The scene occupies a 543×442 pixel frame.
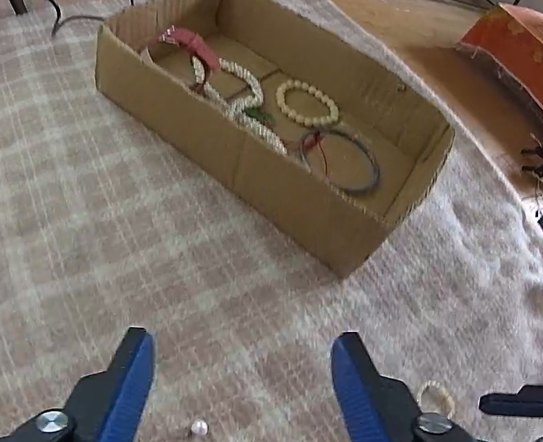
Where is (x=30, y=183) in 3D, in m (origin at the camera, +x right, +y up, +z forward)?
(-0.156, 0.025, 0.245)

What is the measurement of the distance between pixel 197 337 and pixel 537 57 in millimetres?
1650

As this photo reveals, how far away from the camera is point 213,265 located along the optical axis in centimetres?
25.6

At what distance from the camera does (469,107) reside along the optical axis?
1267mm

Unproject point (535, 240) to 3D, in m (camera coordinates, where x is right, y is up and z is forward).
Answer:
(0.285, -0.019, 0.397)

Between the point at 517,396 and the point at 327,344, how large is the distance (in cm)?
11.9

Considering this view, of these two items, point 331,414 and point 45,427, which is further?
point 331,414

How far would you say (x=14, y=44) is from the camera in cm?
31.6

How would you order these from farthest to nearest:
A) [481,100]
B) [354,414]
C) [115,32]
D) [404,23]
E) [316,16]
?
[404,23] > [481,100] > [316,16] > [115,32] > [354,414]

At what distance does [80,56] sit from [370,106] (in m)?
0.265

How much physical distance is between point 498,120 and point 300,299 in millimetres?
1358

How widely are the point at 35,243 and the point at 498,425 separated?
1.112ft

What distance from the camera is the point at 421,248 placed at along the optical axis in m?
0.326

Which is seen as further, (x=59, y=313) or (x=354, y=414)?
(x=59, y=313)

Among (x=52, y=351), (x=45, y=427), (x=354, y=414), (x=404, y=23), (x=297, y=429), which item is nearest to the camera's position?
(x=45, y=427)

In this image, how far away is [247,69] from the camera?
0.377 m

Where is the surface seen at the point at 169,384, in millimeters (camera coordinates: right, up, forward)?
(-52, -85, 207)

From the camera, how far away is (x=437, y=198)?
0.373 metres

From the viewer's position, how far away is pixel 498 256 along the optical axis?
1.166 ft

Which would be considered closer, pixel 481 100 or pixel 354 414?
pixel 354 414

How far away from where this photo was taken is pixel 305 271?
10.86 inches

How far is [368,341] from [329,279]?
0.160 feet

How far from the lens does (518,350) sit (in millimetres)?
302
